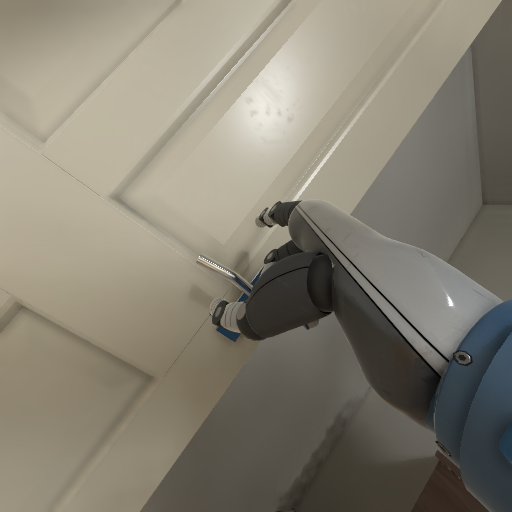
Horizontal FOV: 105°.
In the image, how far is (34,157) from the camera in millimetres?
269

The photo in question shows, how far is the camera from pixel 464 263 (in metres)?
1.277

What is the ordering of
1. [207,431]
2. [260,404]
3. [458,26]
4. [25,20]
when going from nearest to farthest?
[25,20] → [458,26] → [207,431] → [260,404]

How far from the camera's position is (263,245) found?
1.140 feet

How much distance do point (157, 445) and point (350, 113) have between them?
697mm

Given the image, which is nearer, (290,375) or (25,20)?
(25,20)

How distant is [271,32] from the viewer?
0.346 meters

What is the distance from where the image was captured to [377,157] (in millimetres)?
393

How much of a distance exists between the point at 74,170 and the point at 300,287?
0.364 meters

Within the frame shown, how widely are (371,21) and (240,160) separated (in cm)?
39.1

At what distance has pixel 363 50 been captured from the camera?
38.0cm

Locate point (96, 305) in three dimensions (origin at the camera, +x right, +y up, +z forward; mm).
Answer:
(-241, -75, 293)

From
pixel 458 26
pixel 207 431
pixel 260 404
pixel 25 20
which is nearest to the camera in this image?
pixel 25 20

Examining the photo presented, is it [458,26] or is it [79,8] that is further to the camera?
[458,26]

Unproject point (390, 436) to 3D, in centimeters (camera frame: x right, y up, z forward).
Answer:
(73.6, -98.8, 106.4)

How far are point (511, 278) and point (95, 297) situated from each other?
1.869 metres

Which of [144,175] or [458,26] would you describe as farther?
[458,26]

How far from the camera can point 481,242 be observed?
128.0 centimetres

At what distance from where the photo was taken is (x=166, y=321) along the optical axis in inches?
12.47

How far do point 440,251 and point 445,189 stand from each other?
15.91 inches

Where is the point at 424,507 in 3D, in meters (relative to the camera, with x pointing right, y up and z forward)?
(0.549, -0.819, 0.634)

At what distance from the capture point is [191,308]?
32.5cm

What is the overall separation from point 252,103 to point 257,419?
1049 mm
